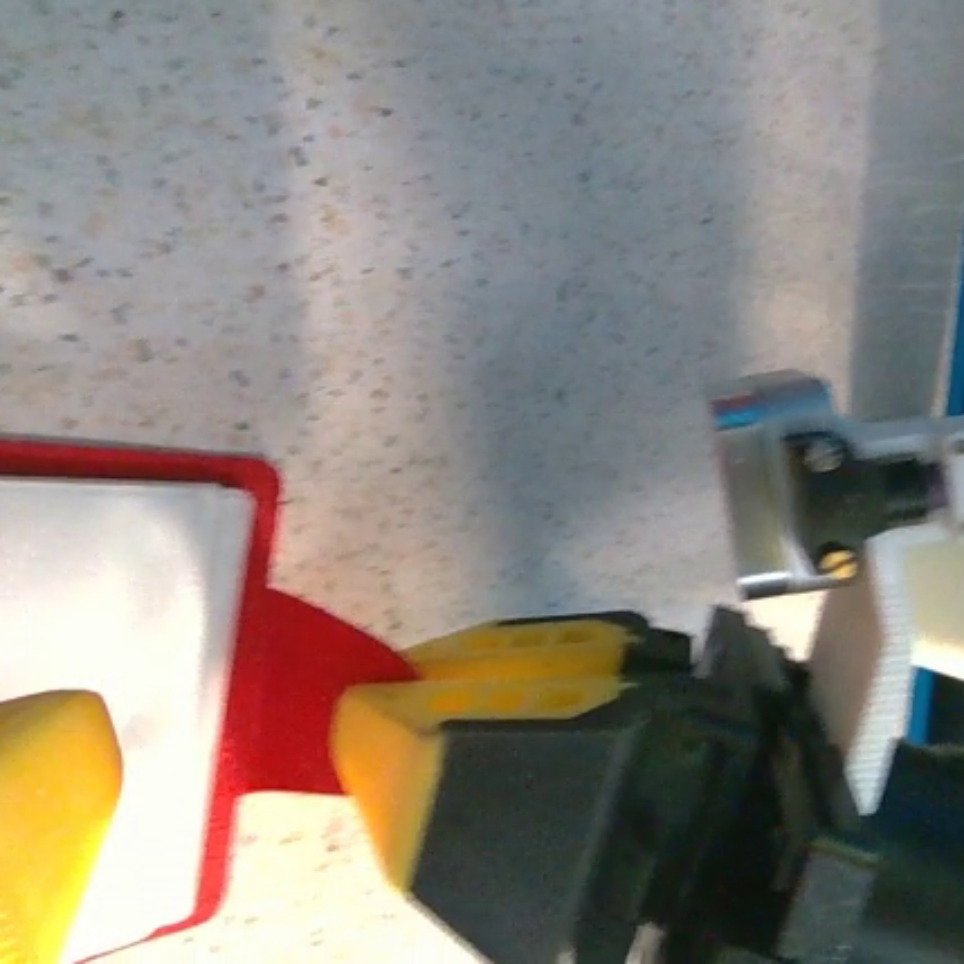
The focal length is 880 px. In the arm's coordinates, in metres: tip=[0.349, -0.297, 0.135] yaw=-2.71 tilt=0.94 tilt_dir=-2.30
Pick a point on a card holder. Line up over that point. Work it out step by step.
Card holder: pixel (64, 466)
Spot straight below the gripper: (64, 543)
Offset right in the image ~ 0.000 m
Offset up in the image ~ 0.015 m
Image right, in the arm's axes = (cos(yaw), sin(yaw)) = (cos(-2.71), sin(-2.71)) = (-0.908, -0.418)
Image up, in the arm's axes = (-sin(yaw), cos(yaw)) = (0.418, -0.908)
Move = offset right * image right + offset up * image up = 0.000 * (-0.908, -0.418) + 0.015 * (0.418, -0.908) = (0.006, -0.014) m
Target = tip + move = (0.349, -0.297) + (0.006, -0.014) = (0.355, -0.311) m
Distance to move = sqrt(0.006**2 + (-0.014)**2) = 0.015 m
Lined up before moving (within 0.02 m)? 0.015 < 0.02, so yes
